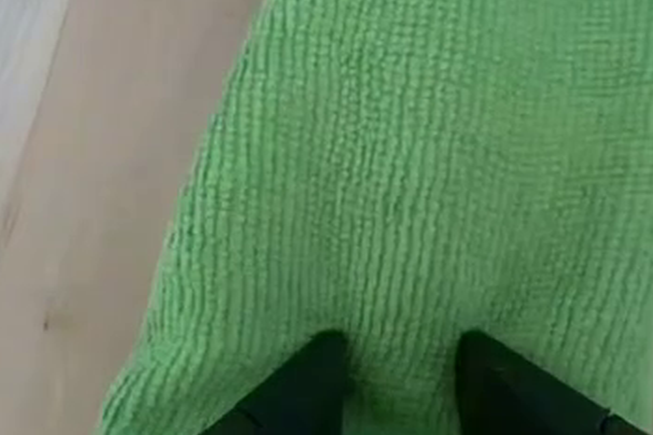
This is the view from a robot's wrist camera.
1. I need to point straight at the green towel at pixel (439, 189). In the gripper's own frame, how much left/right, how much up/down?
To center the green towel at pixel (439, 189) on the tool axis, the gripper moves 6 mm to the right and 31 mm up.
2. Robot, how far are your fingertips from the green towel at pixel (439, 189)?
Distance from the claw tips to the green towel at pixel (439, 189) is estimated at 32 mm.
